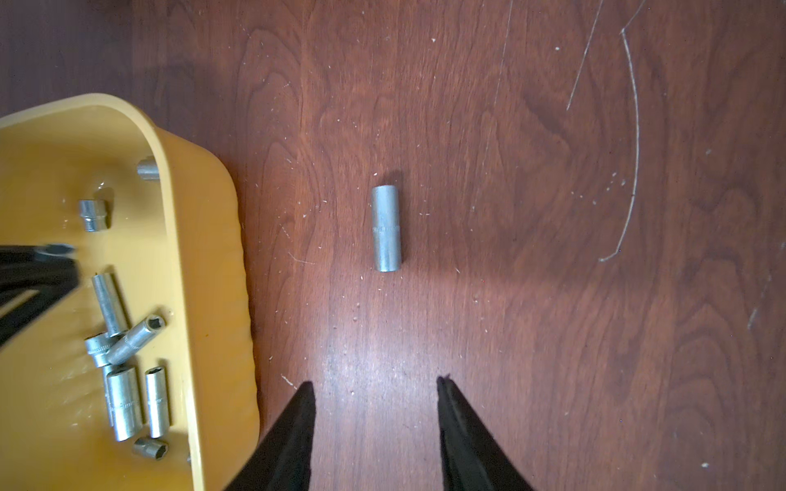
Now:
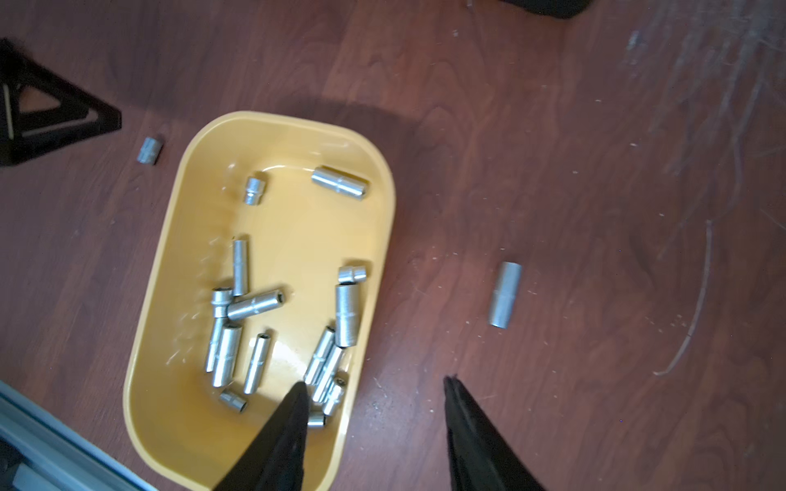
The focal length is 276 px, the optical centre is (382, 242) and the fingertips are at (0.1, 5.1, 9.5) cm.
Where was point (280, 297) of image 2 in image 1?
[157, 322]
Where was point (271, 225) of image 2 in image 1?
[130, 245]
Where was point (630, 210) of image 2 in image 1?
[515, 59]
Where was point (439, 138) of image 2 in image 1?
[268, 68]
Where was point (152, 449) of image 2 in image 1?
out of view
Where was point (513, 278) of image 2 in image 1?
[388, 205]
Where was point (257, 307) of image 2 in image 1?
[133, 343]
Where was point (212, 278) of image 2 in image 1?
[86, 326]
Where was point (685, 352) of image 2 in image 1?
[633, 218]
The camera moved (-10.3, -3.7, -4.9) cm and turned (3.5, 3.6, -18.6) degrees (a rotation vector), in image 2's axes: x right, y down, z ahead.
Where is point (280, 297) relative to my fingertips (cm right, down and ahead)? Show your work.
Same point in image 1: (157, 322)
Lens distortion: small
Without the rotation = (157, 322) rotated by (-3.5, -3.6, 18.6) degrees = (106, 261)
Disparity in x = 106 - 280 = -174 px
Pixels from centre = 106 - 382 = -276 px
Depth = (focal length * move right - pixels from centre * move ahead) / disparity = (276 * (-10.3) - (-276) * (-4.9)) / (-174) = (-2842.8 - 1352.4) / (-174) = -4195.2 / (-174) = 24.1 cm
Right of the camera ~ -8.9 cm
Down from the camera ~ 4.5 cm
Offset = (right, down, depth) - fingertips = (-8.9, 4.5, 24.1) - (0.1, 5.1, 9.5) = (-9.0, -0.6, 14.6) cm
Between the fingers? no
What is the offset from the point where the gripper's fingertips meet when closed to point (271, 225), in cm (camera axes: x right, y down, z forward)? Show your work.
Same point in image 1: (130, 245)
Lens distortion: small
Without the rotation = (130, 245) rotated by (-3.5, -3.6, 18.6) degrees = (109, 174)
Disparity in x = 109 - 271 = -162 px
Pixels from centre = 109 - 382 = -273 px
Depth = (focal length * move right - pixels from centre * move ahead) / disparity = (276 * (-10.3) - (-273) * (-4.9)) / (-162) = (-2842.8 - 1337.7) / (-162) = -4180.5 / (-162) = 25.8 cm
Right of the camera = (x - centre x) * depth / focal length = (271 - 382) * 25.8 / 276 = -10.4 cm
Down from the camera = (y - centre y) * depth / focal length = (225 - 242) * 25.8 / 276 = -1.6 cm
Offset = (right, down, depth) - fingertips = (-10.4, -1.6, 25.8) - (0.1, 5.1, 9.5) = (-10.5, -6.7, 16.3) cm
Between the fingers? no
